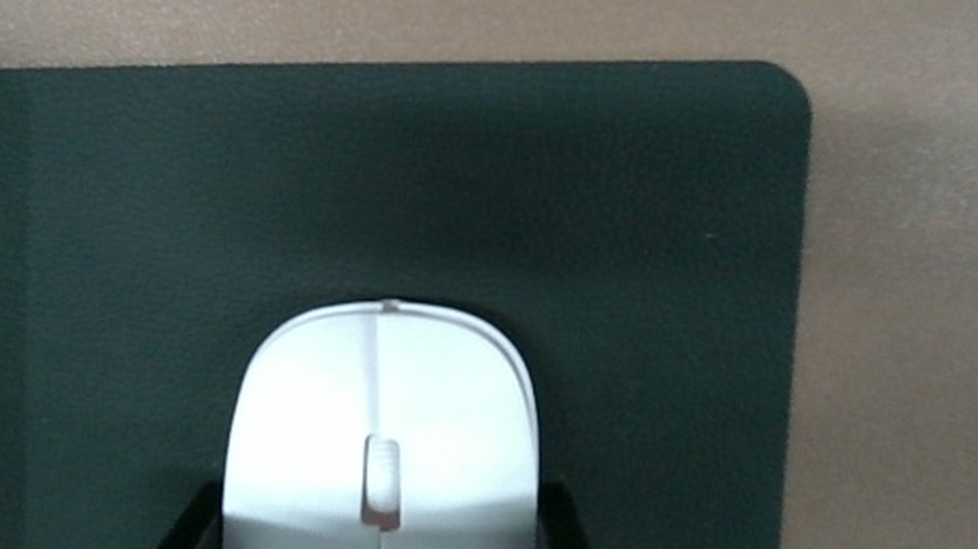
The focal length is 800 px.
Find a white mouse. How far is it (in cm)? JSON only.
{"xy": [378, 496], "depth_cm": 14.0}
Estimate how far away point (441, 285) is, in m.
0.15
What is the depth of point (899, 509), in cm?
16.2
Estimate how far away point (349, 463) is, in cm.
14.0
